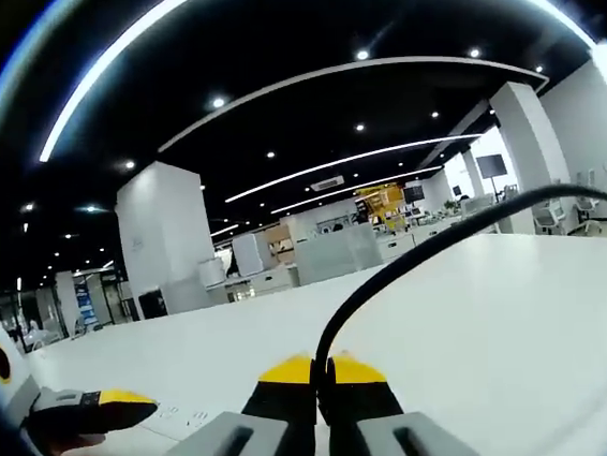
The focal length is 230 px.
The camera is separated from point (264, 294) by 212.6 cm.
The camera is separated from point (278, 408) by 6.7 cm.
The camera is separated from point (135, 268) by 241.8 cm.
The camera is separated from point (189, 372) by 24.1 cm.
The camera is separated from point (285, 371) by 8.9 cm.
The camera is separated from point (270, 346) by 29.4 cm.
